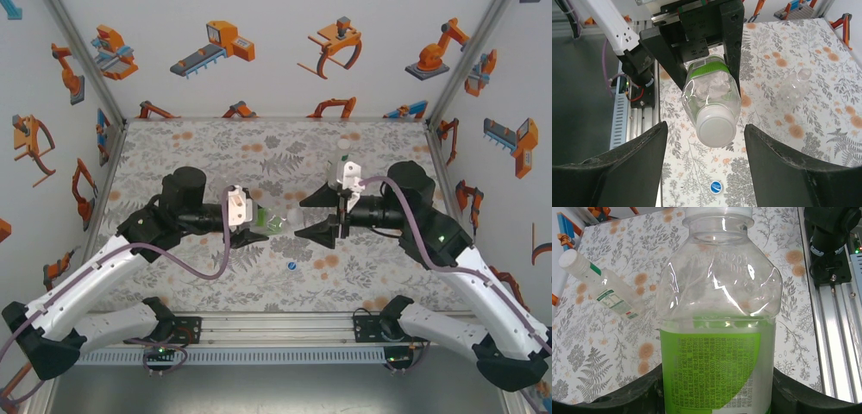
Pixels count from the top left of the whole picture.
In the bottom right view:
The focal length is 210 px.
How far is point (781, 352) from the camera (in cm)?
41.5
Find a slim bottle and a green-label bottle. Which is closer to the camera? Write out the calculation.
Slim bottle: pixel (600, 286), depth ≈ 41.4 cm
Green-label bottle: pixel (717, 366), depth ≈ 8.0 cm
Comparison: 8.0 < 41.4
Closer: green-label bottle
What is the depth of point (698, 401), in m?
0.08
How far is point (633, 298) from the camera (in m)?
0.49
